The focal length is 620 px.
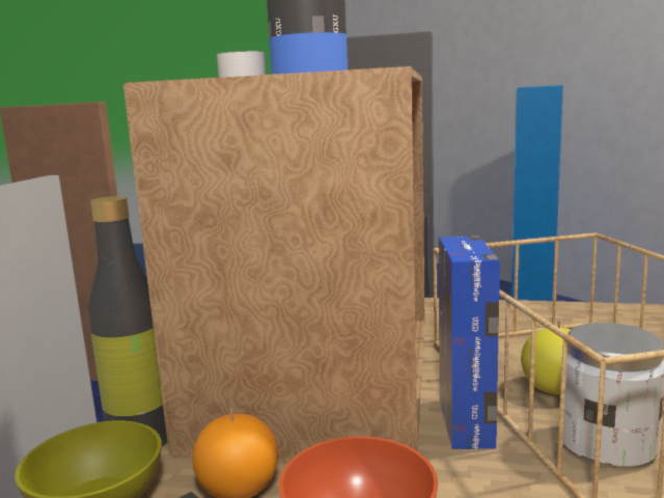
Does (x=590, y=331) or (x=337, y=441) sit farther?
(x=590, y=331)

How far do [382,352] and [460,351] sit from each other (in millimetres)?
74

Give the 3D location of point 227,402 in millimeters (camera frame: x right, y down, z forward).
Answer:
(-90, 132, 533)

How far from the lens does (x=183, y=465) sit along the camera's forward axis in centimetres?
54.4

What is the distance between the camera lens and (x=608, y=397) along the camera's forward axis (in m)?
0.496

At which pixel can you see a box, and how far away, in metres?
(468, 340), 0.524 metres

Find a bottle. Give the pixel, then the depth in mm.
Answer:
(122,323), 532 mm

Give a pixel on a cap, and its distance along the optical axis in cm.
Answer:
(241, 63), 59.8 cm

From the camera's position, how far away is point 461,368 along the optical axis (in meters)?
0.530

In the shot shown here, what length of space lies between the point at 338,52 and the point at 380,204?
0.197m

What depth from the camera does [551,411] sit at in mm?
606

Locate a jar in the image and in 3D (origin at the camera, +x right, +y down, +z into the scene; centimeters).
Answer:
(623,395), at (22.9, 11.6, 49.1)

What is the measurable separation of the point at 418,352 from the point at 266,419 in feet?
0.875

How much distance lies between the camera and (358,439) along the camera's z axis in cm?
49.6

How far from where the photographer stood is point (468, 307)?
1.695ft

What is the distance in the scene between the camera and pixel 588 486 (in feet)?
1.614

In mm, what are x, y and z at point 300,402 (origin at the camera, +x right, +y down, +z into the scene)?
(-27, 129, 521)

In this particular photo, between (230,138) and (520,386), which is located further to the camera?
(520,386)

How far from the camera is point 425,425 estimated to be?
590 mm

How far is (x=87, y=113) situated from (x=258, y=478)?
2.424m
